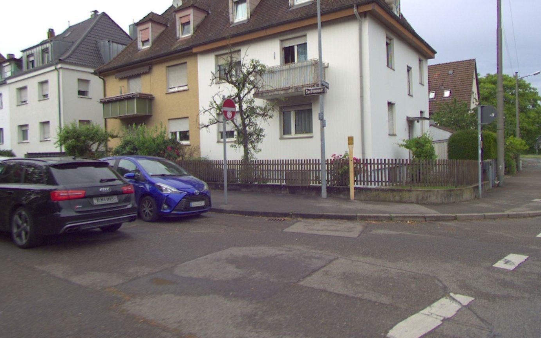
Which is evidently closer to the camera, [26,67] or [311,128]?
[311,128]

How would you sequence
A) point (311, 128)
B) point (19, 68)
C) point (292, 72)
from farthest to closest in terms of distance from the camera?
1. point (19, 68)
2. point (311, 128)
3. point (292, 72)

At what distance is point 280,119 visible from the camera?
1742 centimetres

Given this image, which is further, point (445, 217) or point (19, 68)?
point (19, 68)

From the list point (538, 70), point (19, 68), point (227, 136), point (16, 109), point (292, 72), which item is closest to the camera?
point (292, 72)

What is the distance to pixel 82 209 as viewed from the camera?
6.16 m

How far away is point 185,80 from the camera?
2060 cm

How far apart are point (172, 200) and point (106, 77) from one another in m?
18.8

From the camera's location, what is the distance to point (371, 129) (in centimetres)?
1519

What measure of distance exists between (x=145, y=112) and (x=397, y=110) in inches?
526

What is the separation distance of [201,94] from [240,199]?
9.73m

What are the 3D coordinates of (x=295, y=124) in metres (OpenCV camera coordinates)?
(1.07, -1.89, 17.15)

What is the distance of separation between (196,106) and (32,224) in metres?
14.6

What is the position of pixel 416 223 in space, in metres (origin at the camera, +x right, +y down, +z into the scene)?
(3.23, 1.16, 8.94)

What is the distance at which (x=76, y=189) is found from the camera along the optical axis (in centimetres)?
609

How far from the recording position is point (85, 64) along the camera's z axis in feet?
92.8

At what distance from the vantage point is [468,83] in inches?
1650

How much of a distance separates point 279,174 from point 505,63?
1283 cm

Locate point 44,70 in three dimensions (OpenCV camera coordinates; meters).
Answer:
(-17.06, -7.14, 28.09)

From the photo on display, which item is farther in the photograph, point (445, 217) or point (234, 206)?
point (234, 206)

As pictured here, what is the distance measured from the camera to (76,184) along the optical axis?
6.13m

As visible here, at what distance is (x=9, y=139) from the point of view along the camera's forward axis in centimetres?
3217

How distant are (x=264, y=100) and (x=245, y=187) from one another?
556 cm
